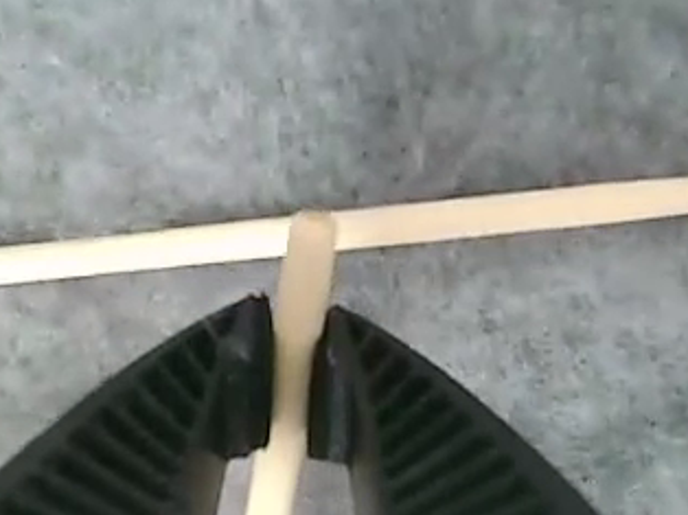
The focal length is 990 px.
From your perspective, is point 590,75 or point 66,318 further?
point 66,318

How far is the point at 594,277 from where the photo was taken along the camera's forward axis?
0.143 meters

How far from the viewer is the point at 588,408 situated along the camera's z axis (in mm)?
147

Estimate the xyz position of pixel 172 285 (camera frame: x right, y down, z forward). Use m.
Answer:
(-0.027, 0.004, 0.154)

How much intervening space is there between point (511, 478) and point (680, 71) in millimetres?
65

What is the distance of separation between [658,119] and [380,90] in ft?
0.129

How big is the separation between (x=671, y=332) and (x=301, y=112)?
2.45 inches

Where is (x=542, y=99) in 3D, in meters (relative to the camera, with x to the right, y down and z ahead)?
(0.028, -0.022, 0.139)

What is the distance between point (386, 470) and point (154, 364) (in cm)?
2.9

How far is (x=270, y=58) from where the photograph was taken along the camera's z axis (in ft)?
0.471

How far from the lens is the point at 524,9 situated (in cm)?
13.6

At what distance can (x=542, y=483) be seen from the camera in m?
0.100

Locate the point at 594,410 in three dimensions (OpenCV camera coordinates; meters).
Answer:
(0.037, 0.022, 0.147)

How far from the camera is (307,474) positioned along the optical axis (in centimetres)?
15.2

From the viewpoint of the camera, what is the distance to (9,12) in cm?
14.8

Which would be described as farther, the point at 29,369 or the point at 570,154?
the point at 29,369

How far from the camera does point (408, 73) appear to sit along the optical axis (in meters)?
0.141

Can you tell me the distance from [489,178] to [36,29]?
0.236 feet

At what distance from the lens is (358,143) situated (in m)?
0.144

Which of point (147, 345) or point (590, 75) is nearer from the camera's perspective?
point (590, 75)

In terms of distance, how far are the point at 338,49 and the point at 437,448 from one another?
0.062 m
